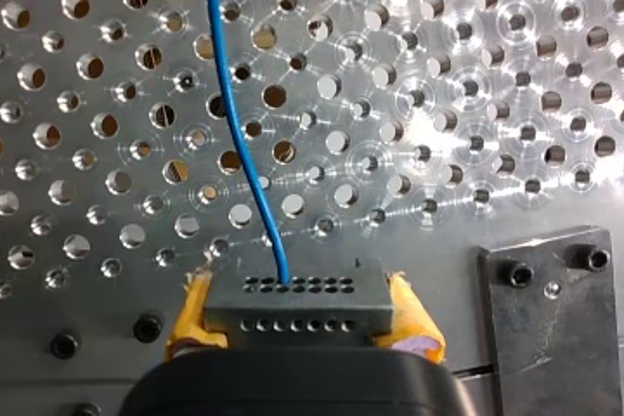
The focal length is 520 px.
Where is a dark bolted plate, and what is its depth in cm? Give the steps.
Position in the image: (550, 319)
Edge pixels: (489, 327), (615, 319)
Span in the image = sqrt((615 - 489)^2 + (327 - 319)^2) = 126 px
Actual span: about 5.1 cm
Distance = focal length * actual span / span in the image = 520 * 5.1 / 126 = 21.0 cm
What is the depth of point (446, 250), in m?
0.20
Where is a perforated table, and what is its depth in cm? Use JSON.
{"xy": [51, 174], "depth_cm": 18.5}
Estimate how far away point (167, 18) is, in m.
0.18
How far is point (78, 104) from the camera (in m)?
0.18
